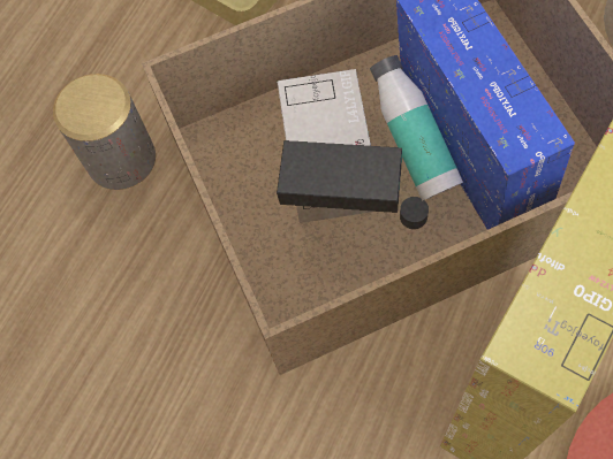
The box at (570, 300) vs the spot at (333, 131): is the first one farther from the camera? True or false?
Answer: False
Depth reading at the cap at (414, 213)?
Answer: 820 millimeters
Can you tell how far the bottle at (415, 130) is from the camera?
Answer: 795 millimeters
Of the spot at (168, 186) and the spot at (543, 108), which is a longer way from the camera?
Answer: The spot at (168, 186)
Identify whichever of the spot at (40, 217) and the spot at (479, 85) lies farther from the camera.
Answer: The spot at (40, 217)
